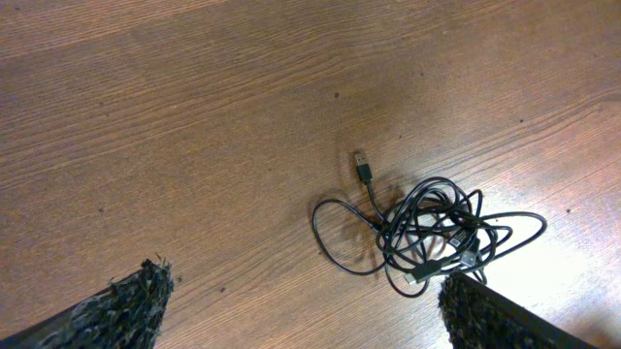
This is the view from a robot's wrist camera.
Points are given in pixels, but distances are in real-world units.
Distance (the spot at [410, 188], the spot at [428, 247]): 2.8 inches
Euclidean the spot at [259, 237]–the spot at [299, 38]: 8.4 inches
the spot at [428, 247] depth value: 14.1 inches
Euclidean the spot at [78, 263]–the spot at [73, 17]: 8.7 inches
